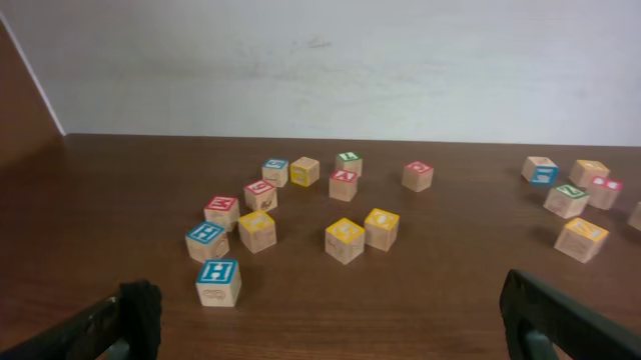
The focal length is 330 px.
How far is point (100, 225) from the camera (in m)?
0.40
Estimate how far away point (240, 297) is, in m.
0.30
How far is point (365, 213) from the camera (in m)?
0.42
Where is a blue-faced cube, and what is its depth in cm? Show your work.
Location: (207, 243)
Edges: (188, 246), (227, 236)
Apparent size = sqrt((227 - 188)^2 + (246 - 236)^2) = 40 px
Real size: about 4.0 cm
Distance from the camera = focal length * real size / apparent size = 330 * 4.0 / 40 = 33.0 cm
